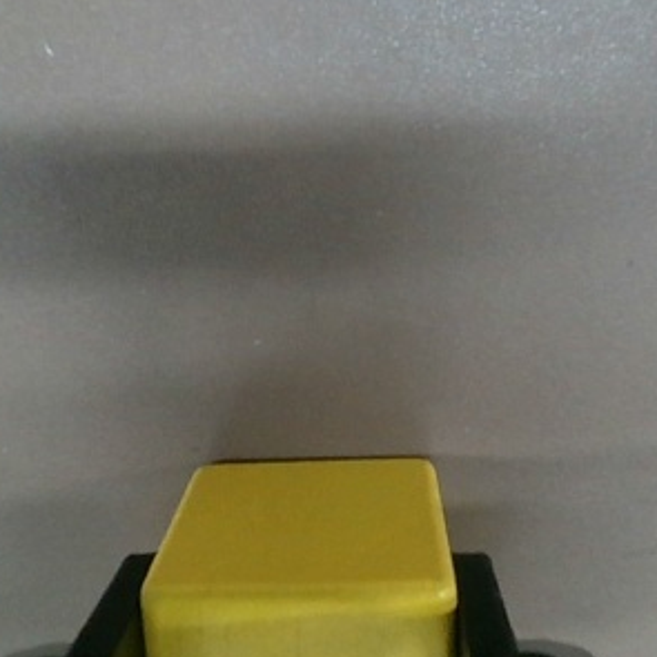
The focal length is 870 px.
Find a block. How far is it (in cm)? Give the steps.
Pixel: (295, 638)
Endpoints: (146, 643), (456, 633)
Apparent span = √((456 − 146)² + (643 − 633)²) = 310 px
Real span ≈ 4.7 cm
Depth = focal length × real span ÷ apparent span = 870 × 4.7 ÷ 310 = 13.2 cm
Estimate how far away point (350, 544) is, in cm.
14.4
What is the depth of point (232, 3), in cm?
15.8
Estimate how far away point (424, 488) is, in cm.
16.3
